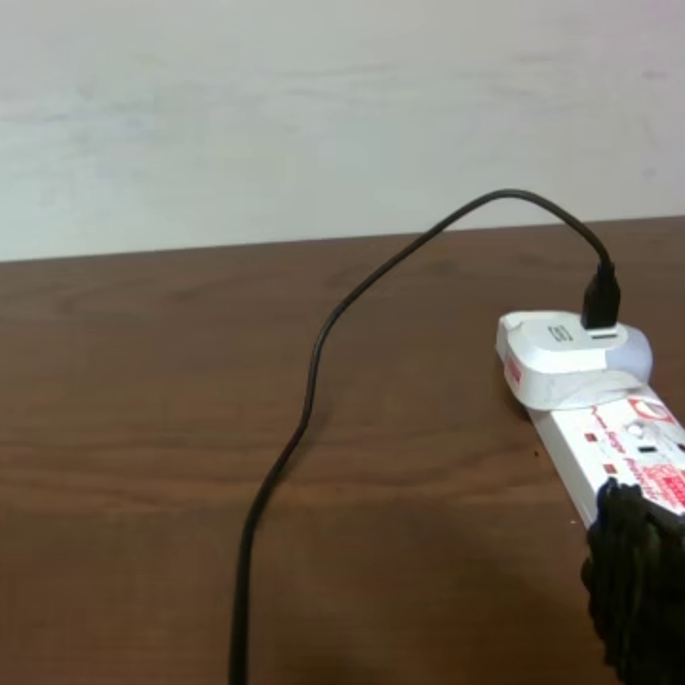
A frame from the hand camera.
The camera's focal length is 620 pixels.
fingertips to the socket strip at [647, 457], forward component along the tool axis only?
0.172 metres.
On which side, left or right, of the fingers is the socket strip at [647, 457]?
Right.
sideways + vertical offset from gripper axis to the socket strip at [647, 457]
0.178 metres right and 0.101 metres down.
